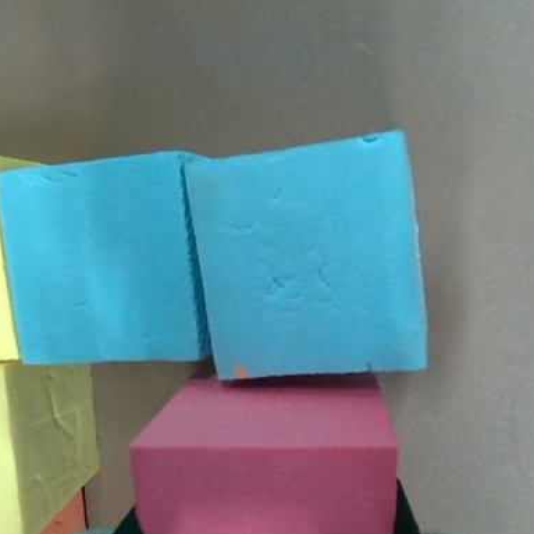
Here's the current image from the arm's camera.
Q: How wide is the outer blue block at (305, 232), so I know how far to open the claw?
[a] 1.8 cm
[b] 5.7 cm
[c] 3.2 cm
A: b
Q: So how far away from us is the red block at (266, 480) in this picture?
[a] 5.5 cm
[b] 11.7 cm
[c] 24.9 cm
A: b
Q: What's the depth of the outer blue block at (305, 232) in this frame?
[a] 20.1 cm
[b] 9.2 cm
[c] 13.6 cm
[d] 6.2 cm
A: c
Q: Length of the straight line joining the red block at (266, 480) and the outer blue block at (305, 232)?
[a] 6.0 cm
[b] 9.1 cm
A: a
